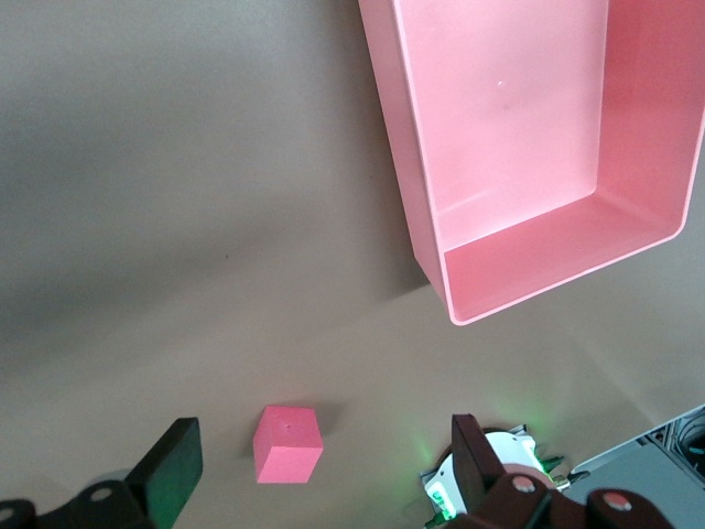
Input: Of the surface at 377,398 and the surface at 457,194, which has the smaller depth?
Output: the surface at 457,194
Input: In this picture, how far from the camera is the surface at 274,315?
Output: 438 mm
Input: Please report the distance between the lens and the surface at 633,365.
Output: 672 mm
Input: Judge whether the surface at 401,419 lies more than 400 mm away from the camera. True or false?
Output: true
